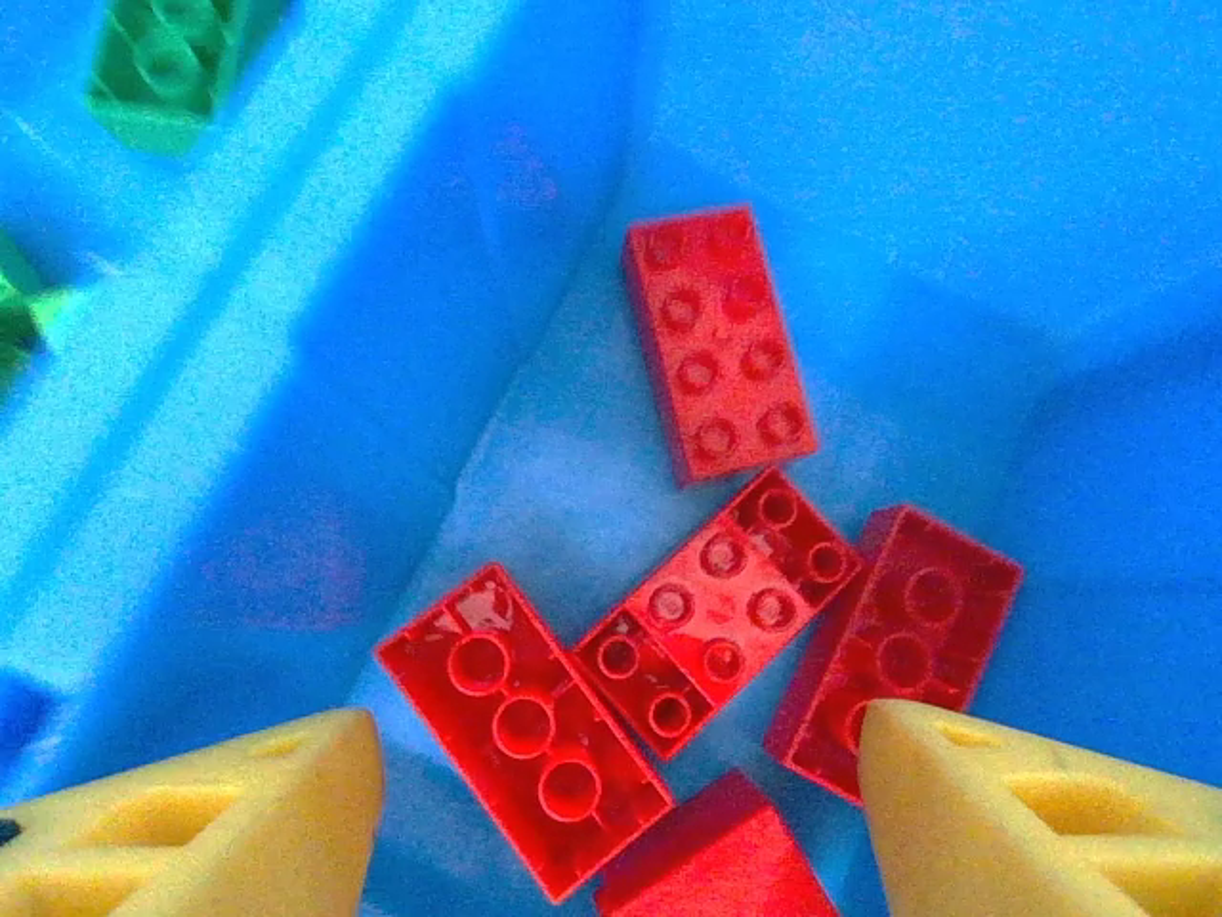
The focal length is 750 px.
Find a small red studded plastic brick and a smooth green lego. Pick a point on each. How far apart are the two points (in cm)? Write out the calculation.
Small red studded plastic brick: pixel (554, 768), depth ~ 15.8 cm
Smooth green lego: pixel (172, 58), depth ~ 18.0 cm
Difference in the image plane ~ 18.9 cm
Depth difference = 18.0 - 15.8 = 2.2 cm
Total distance = sqrt(difference in the image plane**2 + depth difference**2) = sqrt(18.9**2 + 2.2**2) = 19.0 cm
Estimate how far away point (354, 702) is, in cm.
17.5
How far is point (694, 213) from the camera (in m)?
0.186
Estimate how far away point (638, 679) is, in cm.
16.9
